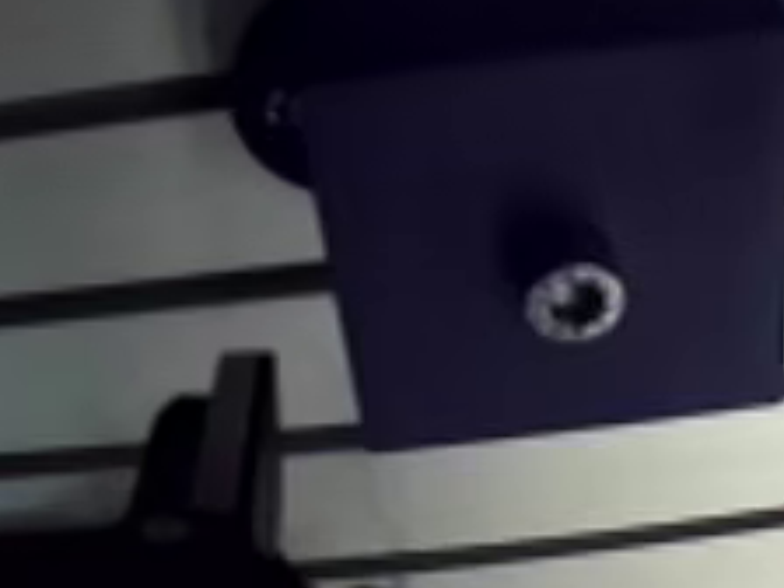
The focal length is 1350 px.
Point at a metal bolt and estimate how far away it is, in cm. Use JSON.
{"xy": [579, 295], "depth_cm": 21.1}
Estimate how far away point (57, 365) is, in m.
0.32
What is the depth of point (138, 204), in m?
0.29
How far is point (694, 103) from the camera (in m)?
0.19
